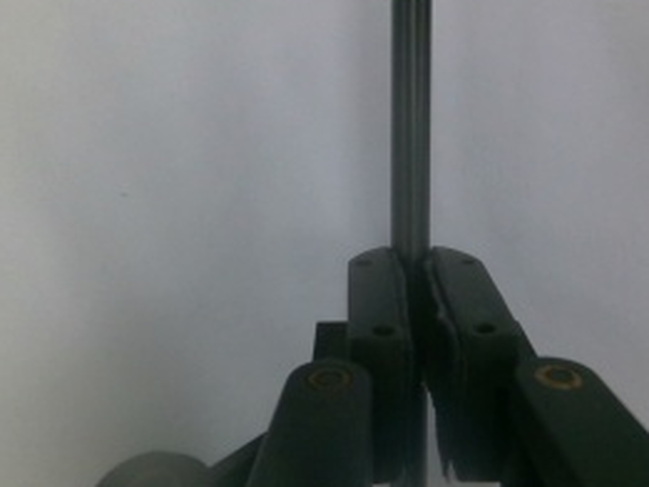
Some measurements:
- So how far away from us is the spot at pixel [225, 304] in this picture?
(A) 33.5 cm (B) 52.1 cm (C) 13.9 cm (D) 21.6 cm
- C
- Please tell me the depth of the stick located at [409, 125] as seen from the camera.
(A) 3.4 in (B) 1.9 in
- A
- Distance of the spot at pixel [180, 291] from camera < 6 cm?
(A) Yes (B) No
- B
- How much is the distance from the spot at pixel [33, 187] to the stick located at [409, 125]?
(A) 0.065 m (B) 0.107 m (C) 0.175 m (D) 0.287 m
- B
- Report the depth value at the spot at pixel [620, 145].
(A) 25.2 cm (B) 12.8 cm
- B
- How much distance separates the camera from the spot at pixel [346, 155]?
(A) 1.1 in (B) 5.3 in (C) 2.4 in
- B
